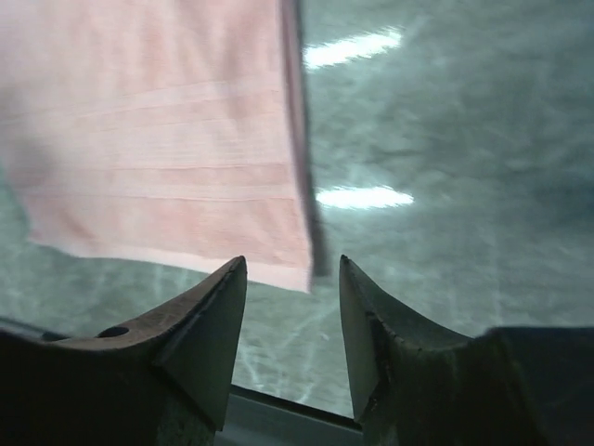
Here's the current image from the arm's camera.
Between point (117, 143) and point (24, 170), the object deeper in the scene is point (24, 170).
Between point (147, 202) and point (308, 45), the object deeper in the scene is point (147, 202).
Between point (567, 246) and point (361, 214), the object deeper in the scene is point (361, 214).
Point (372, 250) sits 22.1 centimetres from the camera.
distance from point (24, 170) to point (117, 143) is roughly 16.4 centimetres
